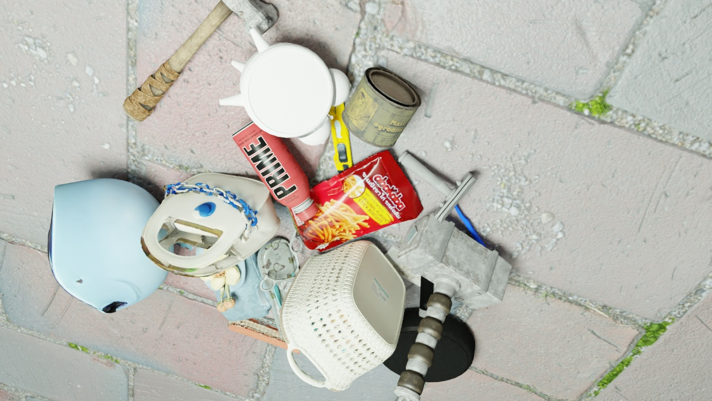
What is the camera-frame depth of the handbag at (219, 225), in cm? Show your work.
Opposite edges: (145, 225), (280, 225)
Real span across the view ≈ 21.7 cm
Span in pixels = 280 − 145 = 135 px
Focal length ≈ 510 px
Depth = focal length × real span ÷ span in pixels = 510 × 21.7 ÷ 135 = 82.0 cm
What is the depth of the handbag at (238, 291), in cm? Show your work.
Opposite edges: (237, 263), (262, 317)
Real span across the view ≈ 11.2 cm
Span in pixels = √((262 − 237)² + (317 − 263)²) = 60 px
Depth = focal length × real span ÷ span in pixels = 510 × 11.2 ÷ 60 = 95.2 cm
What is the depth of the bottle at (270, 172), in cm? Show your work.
Opposite edges: (247, 124), (311, 217)
Real span across the view ≈ 17.9 cm
Span in pixels = √((311 − 247)² + (217 − 124)²) = 113 px
Depth = focal length × real span ÷ span in pixels = 510 × 17.9 ÷ 113 = 80.8 cm
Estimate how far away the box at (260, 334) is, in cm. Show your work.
Opposite edges: (228, 323), (286, 344)
Real span across the view ≈ 13.4 cm
Span in pixels = √((286 − 228)² + (344 − 323)²) = 62 px
Depth = focal length × real span ÷ span in pixels = 510 × 13.4 ÷ 62 = 110.2 cm
